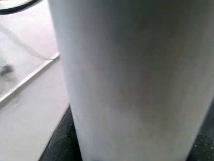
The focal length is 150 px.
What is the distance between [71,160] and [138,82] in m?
0.042

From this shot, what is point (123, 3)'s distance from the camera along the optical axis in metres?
0.039

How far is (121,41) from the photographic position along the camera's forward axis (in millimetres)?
43

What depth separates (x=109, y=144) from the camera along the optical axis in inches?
2.43

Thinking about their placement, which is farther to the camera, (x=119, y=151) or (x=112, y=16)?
(x=119, y=151)

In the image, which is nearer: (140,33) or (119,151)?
(140,33)

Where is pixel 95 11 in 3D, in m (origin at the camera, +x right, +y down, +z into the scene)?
(-0.003, -0.020, 0.042)

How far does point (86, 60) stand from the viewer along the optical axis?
4.9 cm

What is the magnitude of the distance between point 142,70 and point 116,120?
0.022 metres

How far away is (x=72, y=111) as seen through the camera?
0.217 ft

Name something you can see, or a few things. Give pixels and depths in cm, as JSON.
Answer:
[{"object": "leg", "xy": [137, 79], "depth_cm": 4.8}]

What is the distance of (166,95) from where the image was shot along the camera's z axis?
0.049m

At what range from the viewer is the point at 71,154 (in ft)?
0.203

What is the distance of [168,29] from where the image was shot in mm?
41

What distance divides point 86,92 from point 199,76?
40 millimetres

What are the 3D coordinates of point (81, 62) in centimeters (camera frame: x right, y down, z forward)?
(-0.9, -0.6, 5.0)
